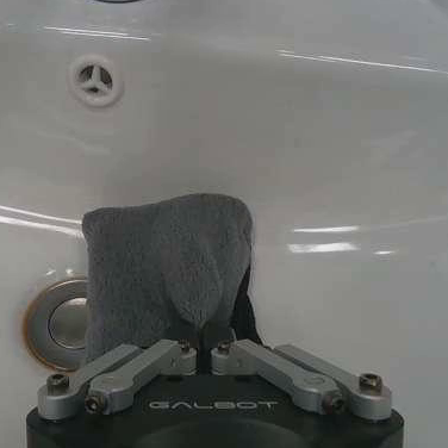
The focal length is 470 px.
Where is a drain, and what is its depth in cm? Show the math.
Position in the image: (93, 74)
Endpoints: (69, 81), (120, 81)
Span in the image = 120 - 69 = 51 px
Actual span: about 2.8 cm
Depth = focal length * actual span / span in the image = 470 * 2.8 / 51 = 25.8 cm
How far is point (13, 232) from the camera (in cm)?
28.5
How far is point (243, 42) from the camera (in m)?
0.23
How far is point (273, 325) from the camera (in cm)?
25.5
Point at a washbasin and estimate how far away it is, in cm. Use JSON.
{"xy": [383, 125], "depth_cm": 23.9}
